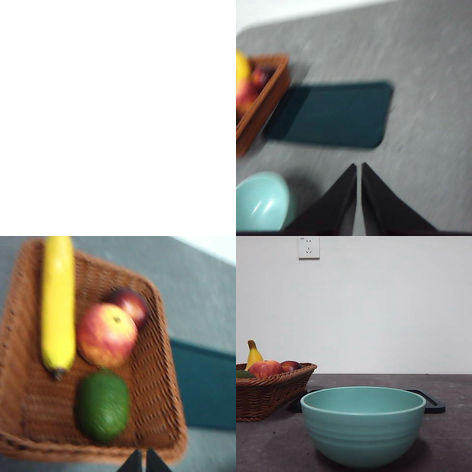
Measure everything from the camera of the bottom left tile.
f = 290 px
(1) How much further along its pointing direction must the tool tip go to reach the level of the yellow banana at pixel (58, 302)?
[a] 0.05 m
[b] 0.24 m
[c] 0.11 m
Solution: [b] 0.24 m
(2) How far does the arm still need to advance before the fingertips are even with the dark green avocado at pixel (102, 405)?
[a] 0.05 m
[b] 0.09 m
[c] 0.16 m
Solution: [c] 0.16 m
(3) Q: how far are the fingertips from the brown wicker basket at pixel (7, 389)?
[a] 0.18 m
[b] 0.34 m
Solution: [a] 0.18 m
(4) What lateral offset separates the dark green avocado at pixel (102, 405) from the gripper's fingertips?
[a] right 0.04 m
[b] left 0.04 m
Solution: [b] left 0.04 m
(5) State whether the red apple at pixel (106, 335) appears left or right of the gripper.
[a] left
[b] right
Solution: [a] left
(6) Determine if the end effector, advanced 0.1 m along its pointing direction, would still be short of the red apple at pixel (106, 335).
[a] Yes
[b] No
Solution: [a] Yes
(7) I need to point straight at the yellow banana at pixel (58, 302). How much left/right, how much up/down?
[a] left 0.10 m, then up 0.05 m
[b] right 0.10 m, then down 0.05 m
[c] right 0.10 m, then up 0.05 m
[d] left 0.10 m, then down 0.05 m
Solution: [a] left 0.10 m, then up 0.05 m
